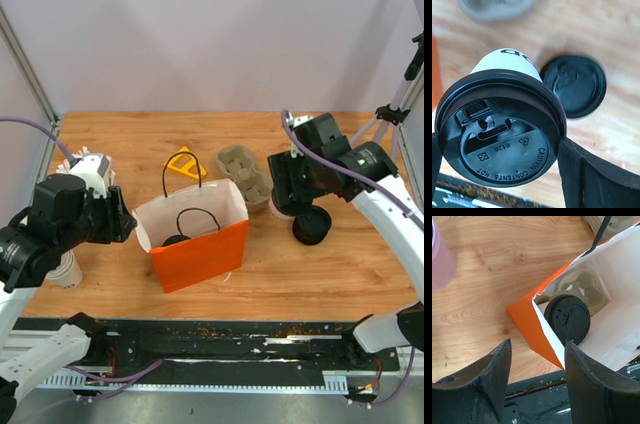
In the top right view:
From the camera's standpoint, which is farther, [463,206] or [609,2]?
[463,206]

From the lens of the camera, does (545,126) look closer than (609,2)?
Yes

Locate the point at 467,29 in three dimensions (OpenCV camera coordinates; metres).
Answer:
(-0.115, -0.124, 0.362)

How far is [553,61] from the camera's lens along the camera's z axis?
0.332m

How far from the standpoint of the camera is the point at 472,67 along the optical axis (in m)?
0.376

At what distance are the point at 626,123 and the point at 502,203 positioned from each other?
28.9 cm

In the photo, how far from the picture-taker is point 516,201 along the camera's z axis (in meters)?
0.456

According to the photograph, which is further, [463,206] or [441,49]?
[463,206]

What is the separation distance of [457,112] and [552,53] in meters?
0.285

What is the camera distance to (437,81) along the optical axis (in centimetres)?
35.2

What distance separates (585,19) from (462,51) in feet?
0.689

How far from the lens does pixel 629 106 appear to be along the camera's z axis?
418 millimetres

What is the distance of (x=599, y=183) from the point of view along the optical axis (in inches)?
3.09

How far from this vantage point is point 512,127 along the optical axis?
0.135 m

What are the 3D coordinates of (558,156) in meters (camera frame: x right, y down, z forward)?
(0.013, 0.033, 0.141)

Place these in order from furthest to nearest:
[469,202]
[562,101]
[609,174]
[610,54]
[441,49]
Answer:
[469,202] > [610,54] > [441,49] > [562,101] > [609,174]

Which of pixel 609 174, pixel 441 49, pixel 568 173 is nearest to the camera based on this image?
pixel 609 174

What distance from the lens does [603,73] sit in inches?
12.94

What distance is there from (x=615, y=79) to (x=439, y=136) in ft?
1.119

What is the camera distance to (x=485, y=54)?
0.374 meters

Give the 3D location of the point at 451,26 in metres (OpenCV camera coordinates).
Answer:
(-0.141, -0.129, 0.358)

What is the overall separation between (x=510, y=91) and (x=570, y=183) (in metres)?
0.059

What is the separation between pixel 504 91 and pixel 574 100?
223 millimetres
